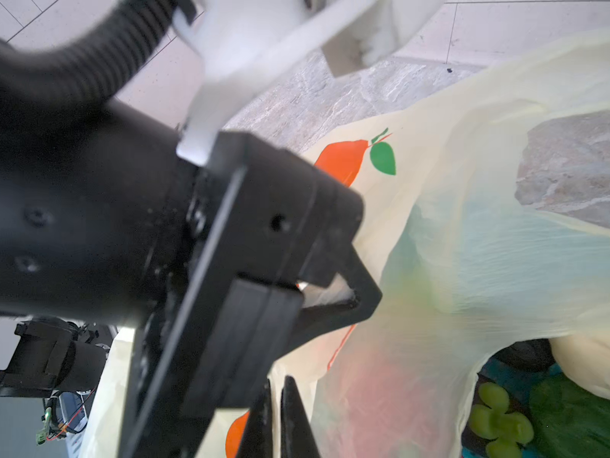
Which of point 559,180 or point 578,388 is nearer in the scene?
point 578,388

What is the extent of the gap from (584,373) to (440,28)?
47.8cm

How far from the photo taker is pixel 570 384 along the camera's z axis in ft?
0.675

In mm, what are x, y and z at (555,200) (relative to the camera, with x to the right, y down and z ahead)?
(286, -29, 319)

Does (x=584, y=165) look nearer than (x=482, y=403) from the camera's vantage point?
No

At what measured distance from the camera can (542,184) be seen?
333 mm

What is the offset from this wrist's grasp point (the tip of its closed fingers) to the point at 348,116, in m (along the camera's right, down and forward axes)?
(0.087, -0.251, 0.407)

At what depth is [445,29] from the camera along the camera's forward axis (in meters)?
0.447

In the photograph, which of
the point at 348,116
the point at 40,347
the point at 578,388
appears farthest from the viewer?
the point at 348,116

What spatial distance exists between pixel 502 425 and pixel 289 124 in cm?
52.1

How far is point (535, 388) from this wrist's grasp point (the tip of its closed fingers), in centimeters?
24.1

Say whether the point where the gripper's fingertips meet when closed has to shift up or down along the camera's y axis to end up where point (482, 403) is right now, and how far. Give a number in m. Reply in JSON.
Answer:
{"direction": "down", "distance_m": 0.077}

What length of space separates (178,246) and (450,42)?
0.556 meters

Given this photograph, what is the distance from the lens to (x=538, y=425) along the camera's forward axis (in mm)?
203

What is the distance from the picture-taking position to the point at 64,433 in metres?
0.322

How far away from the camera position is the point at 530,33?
1.272 feet

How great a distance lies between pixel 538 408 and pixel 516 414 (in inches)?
0.77

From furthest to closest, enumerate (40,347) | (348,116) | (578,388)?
1. (348,116)
2. (40,347)
3. (578,388)

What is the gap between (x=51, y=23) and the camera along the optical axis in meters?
0.409

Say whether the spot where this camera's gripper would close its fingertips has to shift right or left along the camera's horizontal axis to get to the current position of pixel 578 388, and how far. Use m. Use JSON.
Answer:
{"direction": "right", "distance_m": 0.206}

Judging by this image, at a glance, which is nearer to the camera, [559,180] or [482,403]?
[482,403]

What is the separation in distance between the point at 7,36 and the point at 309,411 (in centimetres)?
67.9

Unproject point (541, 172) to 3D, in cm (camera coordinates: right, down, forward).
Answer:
(28.9, -6.4, 34.1)

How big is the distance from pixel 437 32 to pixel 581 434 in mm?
514

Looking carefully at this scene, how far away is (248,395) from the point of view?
0.200 feet

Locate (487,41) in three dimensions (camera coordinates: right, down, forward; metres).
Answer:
(0.275, -0.266, 0.422)

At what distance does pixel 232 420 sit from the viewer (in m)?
0.156
